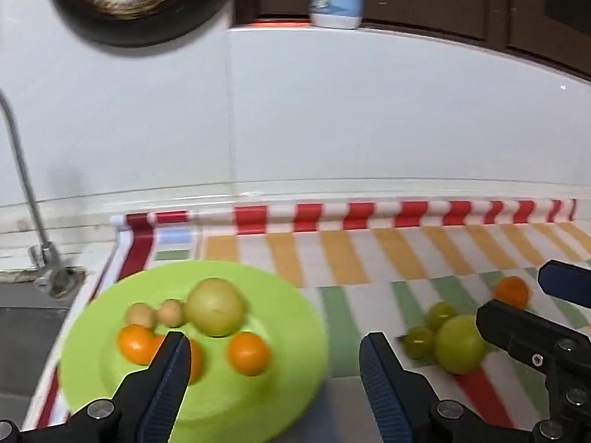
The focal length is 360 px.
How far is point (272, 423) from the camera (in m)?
0.222
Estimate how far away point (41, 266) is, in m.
0.354
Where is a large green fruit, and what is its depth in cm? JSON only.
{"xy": [214, 308], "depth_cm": 28.5}
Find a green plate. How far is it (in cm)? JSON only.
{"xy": [231, 412], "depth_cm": 23.8}
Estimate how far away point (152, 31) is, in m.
0.313
